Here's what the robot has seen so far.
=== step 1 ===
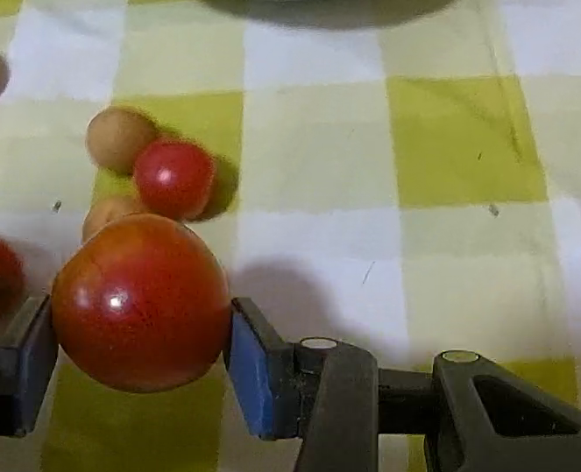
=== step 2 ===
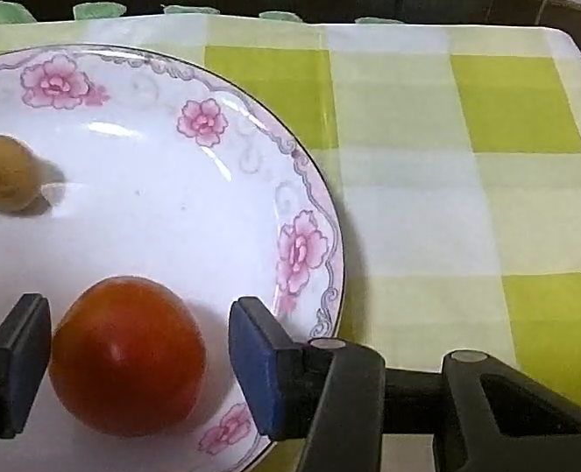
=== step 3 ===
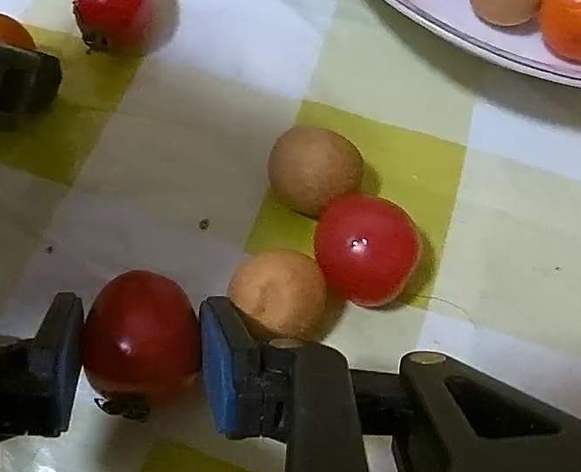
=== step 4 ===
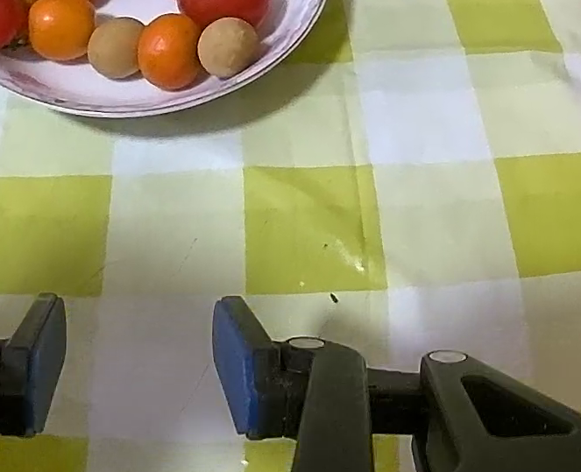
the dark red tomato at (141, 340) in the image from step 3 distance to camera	13.0 centimetres
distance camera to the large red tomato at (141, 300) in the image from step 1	12.4 centimetres
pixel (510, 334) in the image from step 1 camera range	20.4 centimetres
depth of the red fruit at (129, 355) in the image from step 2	15.7 centimetres
